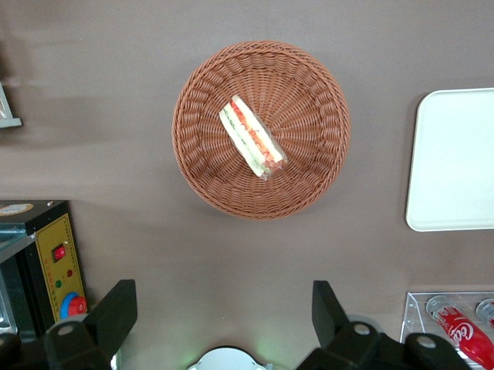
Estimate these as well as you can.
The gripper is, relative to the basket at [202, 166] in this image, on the right.
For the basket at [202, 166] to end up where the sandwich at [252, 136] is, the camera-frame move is 3.5 in to the right, 1.5 in up and 3.5 in back.
